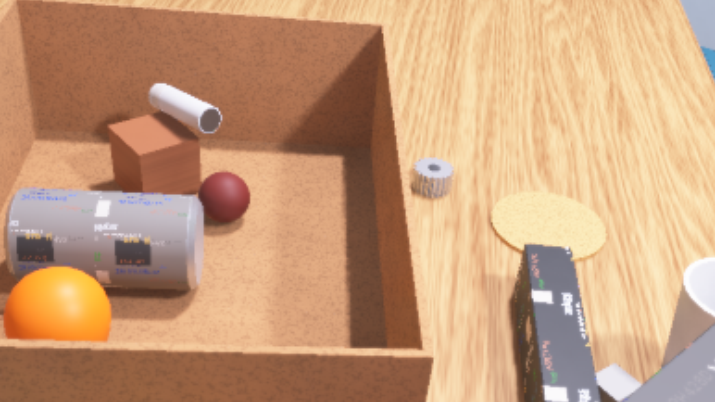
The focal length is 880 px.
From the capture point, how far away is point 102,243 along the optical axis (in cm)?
59.2

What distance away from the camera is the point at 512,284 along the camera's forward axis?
673 millimetres

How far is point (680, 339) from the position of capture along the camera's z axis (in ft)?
1.758

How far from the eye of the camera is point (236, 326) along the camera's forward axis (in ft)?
1.993

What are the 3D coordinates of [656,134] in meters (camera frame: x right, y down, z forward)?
(0.305, -0.067, 0.892)

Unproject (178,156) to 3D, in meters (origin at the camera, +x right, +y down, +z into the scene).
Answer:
(-0.138, -0.033, 0.708)

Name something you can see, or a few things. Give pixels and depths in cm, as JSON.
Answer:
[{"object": "box", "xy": [554, 358], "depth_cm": 54.0}, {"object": "coaster", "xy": [547, 223], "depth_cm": 73.8}, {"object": "can", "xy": [106, 236], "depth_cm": 59.2}]

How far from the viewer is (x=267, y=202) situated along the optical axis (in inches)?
28.91

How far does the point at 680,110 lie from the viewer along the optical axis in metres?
0.941

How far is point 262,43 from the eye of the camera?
0.762 metres

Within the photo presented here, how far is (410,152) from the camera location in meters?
0.824
